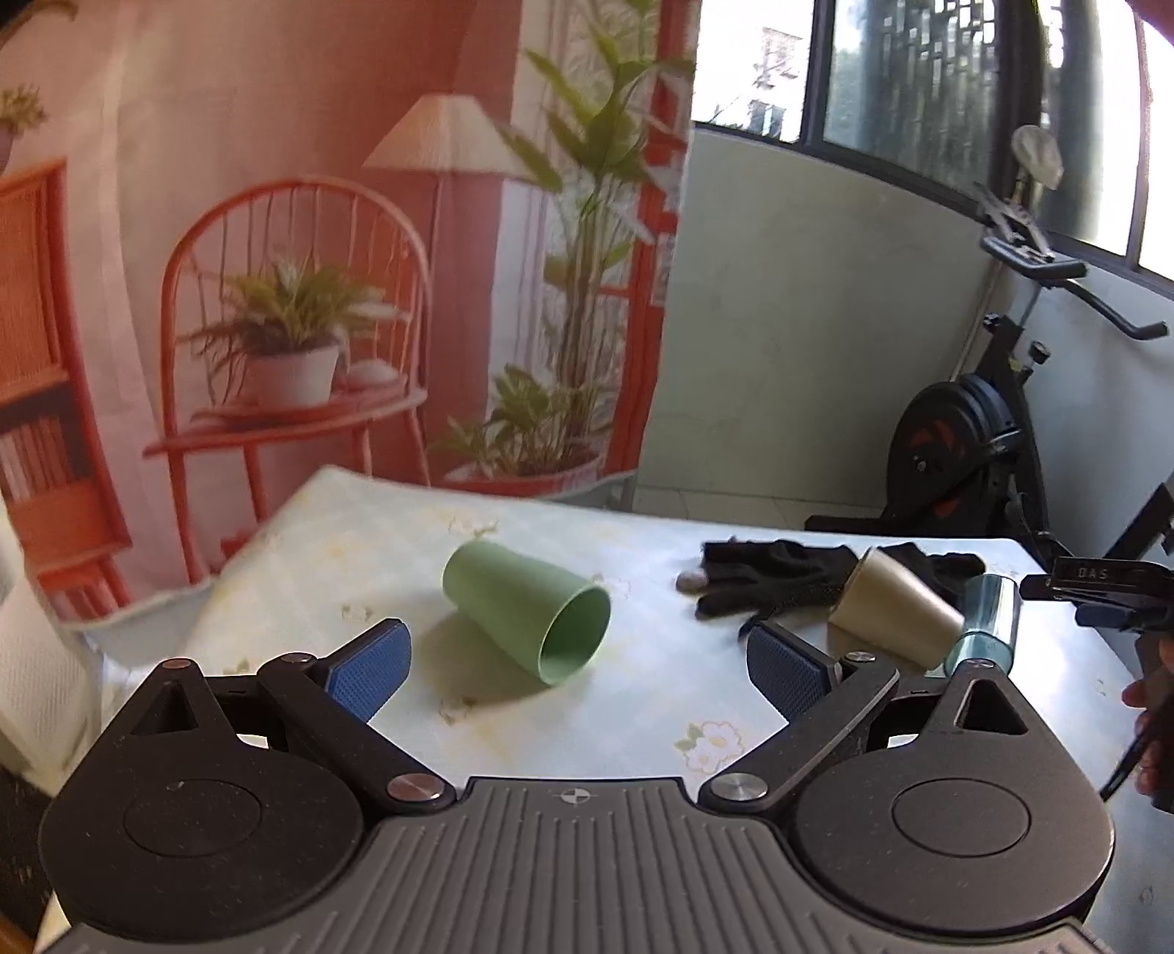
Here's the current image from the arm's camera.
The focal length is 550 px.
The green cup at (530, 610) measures 6 cm across.
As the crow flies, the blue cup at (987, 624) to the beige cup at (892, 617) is 9 cm.
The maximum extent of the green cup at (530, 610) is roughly 12 cm.
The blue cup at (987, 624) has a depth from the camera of 34 cm.
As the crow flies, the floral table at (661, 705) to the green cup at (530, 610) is 11 cm.
